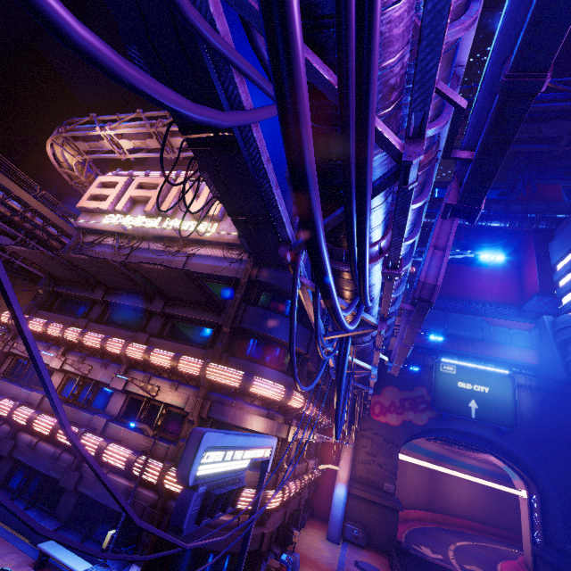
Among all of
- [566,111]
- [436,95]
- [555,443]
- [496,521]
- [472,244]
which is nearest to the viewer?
[436,95]

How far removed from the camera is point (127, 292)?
1880cm

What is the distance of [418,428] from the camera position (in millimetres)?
29906

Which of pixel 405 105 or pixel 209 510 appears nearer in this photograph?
pixel 405 105

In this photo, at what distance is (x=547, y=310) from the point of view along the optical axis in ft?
121

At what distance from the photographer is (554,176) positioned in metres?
47.6

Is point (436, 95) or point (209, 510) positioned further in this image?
point (209, 510)

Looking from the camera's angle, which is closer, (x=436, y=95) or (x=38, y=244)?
(x=436, y=95)

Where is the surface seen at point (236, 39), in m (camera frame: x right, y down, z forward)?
(-0.70, -3.56, 4.14)

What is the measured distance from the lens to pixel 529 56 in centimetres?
208

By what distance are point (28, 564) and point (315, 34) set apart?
19548 mm

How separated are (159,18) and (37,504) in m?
21.1

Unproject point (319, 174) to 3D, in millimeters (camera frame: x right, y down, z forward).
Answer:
(485, -1567, 4027)

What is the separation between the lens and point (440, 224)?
238 inches

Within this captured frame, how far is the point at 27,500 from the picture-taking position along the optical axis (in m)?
14.4

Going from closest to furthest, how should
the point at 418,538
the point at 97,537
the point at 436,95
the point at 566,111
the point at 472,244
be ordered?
1. the point at 436,95
2. the point at 97,537
3. the point at 566,111
4. the point at 418,538
5. the point at 472,244

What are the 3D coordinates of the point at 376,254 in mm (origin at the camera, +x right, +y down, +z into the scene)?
(1732, -583, 5406)

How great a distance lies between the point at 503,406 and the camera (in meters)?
28.7

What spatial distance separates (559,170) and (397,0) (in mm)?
66086

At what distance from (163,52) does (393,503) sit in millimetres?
35693

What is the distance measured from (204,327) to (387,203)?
14628 mm

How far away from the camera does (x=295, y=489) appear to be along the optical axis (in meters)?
17.4

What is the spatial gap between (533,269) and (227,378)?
48.2m
